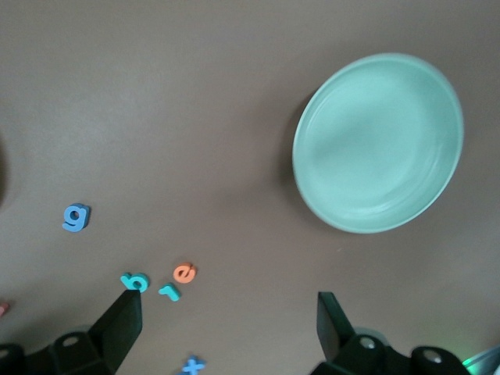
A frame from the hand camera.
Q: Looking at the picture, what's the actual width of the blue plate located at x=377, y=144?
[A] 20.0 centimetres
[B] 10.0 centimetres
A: A
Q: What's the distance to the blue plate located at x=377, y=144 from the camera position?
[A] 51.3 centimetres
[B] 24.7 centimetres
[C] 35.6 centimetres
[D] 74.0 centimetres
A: C
